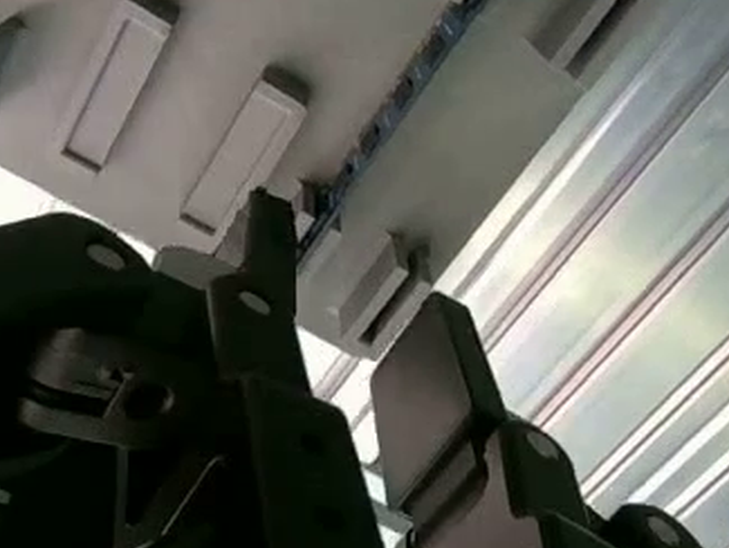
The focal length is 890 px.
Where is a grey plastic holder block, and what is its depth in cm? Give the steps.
Location: (140, 25)
Endpoints: (87, 65), (139, 92)
Size in pixels = sqrt((139 - 87)**2 + (92 - 65)**2) = 59 px
True size ~ 1.7 cm
Distance = focal length * true size / size in pixels = 890 * 1.7 / 59 = 25.6 cm
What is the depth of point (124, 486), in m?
0.104
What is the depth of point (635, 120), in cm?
28.9
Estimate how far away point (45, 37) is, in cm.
27.5
